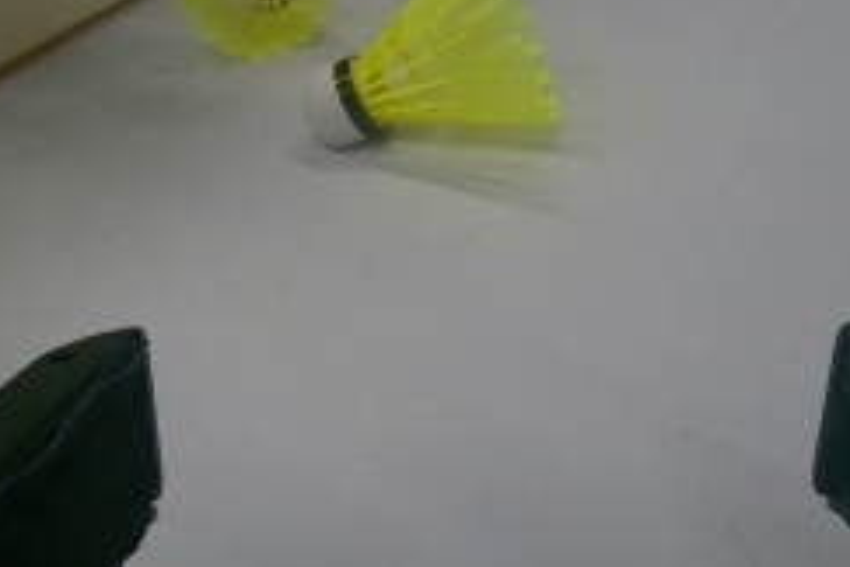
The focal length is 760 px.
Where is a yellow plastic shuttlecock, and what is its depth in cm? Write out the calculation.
Position in the image: (452, 71)
Edge pixels: (306, 105), (528, 21)
Size in pixels = sqrt((528 - 306)**2 + (105 - 21)**2) = 237 px
Physical size ~ 7.7 cm
Depth = focal length * physical size / size in pixels = 760 * 7.7 / 237 = 24.7 cm
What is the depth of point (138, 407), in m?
0.088
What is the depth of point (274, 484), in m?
0.167
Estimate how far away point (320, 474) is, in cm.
16.7
